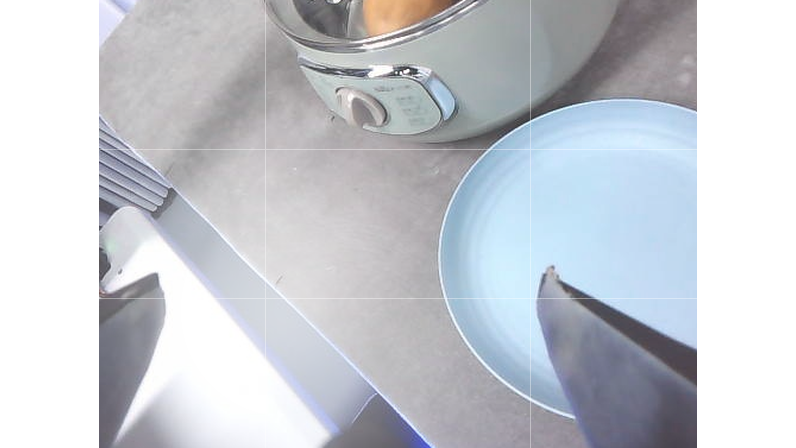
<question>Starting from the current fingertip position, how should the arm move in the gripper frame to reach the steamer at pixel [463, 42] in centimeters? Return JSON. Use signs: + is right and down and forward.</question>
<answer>{"right_cm": 6.6, "down_cm": -3.5, "forward_cm": 21.4}</answer>
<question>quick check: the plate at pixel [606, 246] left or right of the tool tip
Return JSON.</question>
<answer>{"answer": "right"}</answer>
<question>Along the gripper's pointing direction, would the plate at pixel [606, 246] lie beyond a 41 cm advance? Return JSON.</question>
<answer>{"answer": false}</answer>
